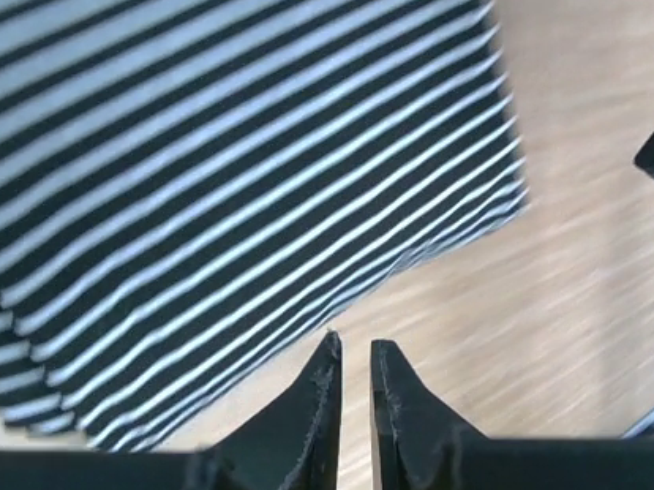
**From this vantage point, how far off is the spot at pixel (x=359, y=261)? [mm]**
About 279 mm

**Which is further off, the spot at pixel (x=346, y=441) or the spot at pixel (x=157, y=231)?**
The spot at pixel (x=346, y=441)

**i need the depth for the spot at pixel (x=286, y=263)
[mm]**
About 255 mm

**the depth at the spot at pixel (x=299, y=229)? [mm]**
About 255 mm

